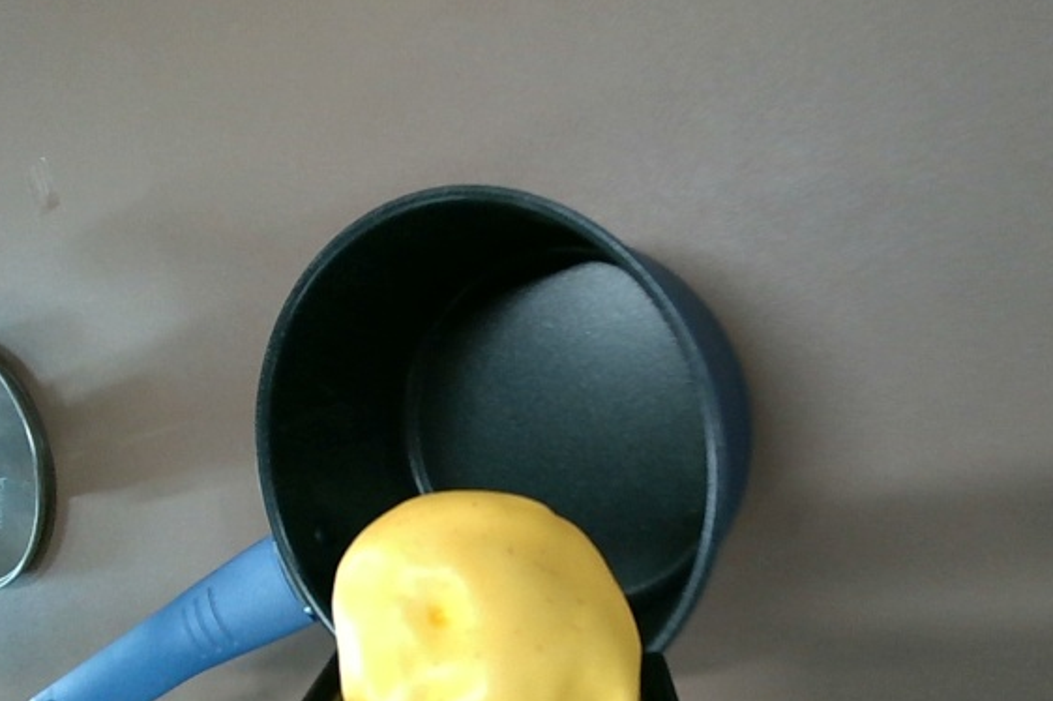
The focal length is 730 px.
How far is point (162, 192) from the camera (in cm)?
39.5
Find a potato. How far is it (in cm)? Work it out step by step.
Pixel: (489, 675)
Edges: (341, 692), (640, 672)
Span in pixels = √((640 - 341)² + (692 - 672)²) = 300 px
Real span ≈ 5.7 cm
Distance from the camera = focal length × real span / span in pixels = 730 × 5.7 / 300 = 13.9 cm
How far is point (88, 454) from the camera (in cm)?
44.5
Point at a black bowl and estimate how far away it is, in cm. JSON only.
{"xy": [508, 411], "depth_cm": 31.3}
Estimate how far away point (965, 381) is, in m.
0.245
